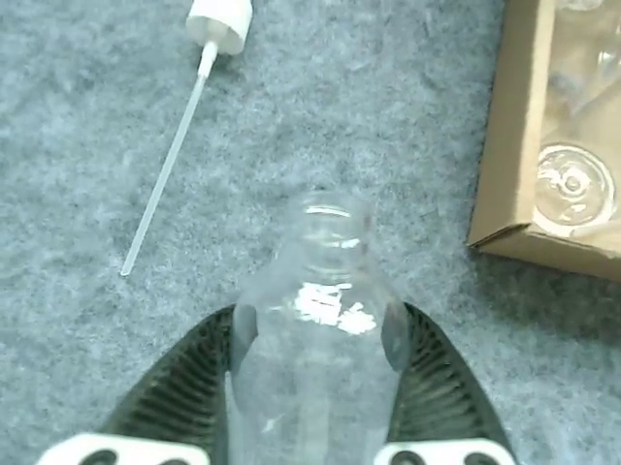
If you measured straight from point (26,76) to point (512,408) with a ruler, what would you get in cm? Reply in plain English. Measured point to point, point (26,76) and point (512,408) are 22.9 cm apart.
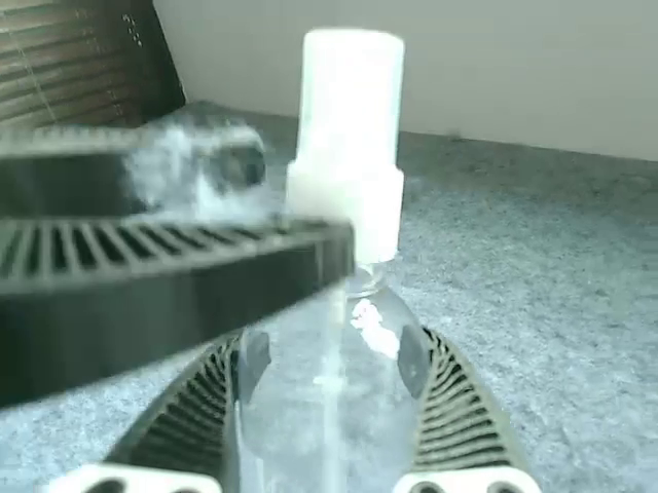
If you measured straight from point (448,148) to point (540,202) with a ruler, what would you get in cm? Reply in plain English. Measured point to point, point (448,148) and point (540,202) are 14.1 cm apart.
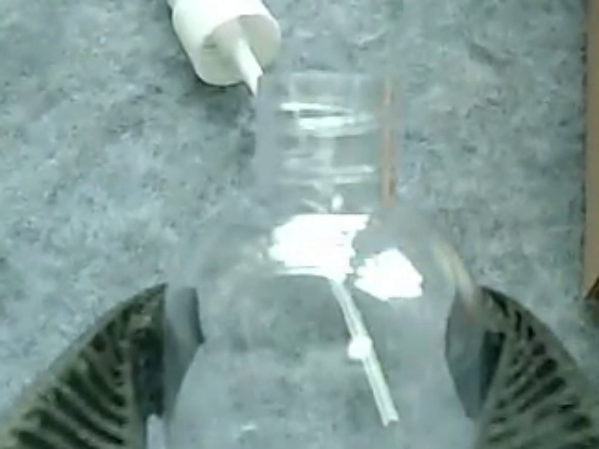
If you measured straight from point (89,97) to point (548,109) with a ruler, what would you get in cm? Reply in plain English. Measured point to point, point (89,97) and point (548,109) are 11.5 cm apart.
